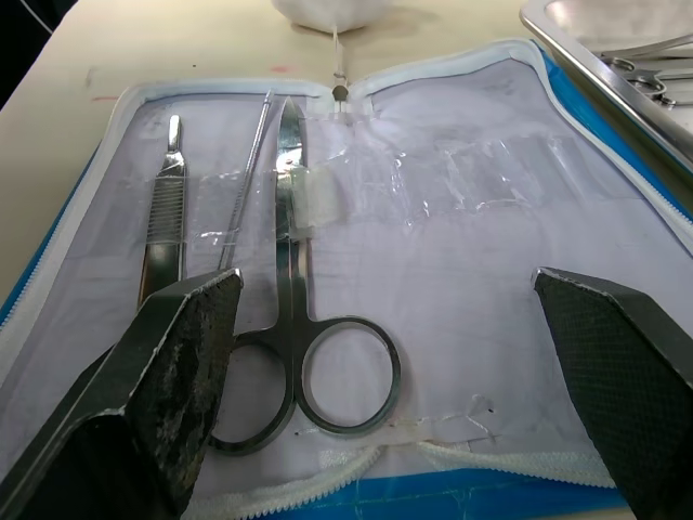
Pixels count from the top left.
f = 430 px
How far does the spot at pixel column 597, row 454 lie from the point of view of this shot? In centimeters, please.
Its depth is about 7.9 centimeters.
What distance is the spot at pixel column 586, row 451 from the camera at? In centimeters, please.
It's roughly 8.0 centimeters from the lens.
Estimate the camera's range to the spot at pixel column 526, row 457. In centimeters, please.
Estimated at 8.1 centimeters.
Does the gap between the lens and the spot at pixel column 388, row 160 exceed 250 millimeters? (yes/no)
no
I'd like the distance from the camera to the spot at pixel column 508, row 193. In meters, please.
About 0.127 meters from the camera.
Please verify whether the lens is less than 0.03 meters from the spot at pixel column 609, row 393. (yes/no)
no
